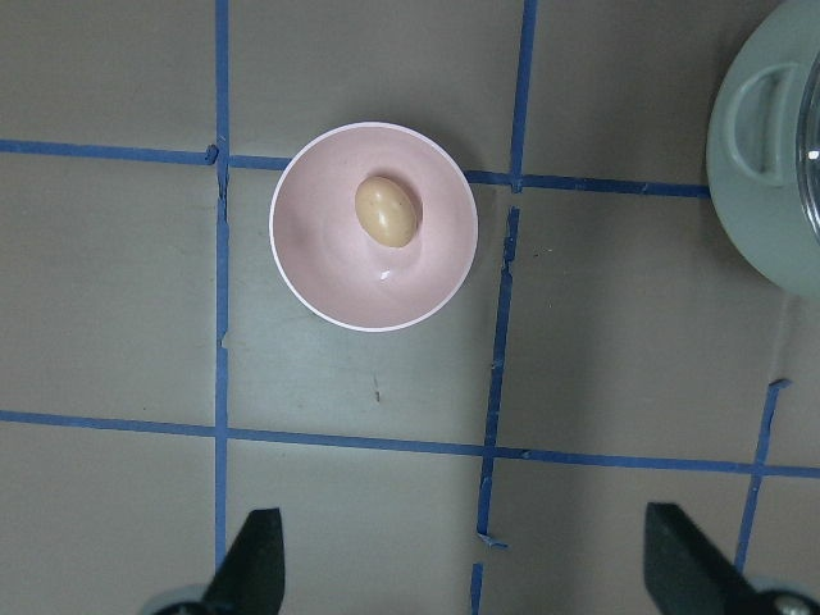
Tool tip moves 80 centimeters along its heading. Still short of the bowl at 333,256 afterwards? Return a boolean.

false

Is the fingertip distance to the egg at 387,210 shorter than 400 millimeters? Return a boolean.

true

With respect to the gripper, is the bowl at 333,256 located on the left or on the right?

left

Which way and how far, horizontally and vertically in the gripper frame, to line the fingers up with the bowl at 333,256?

7.8 centimeters left, 6.6 centimeters up

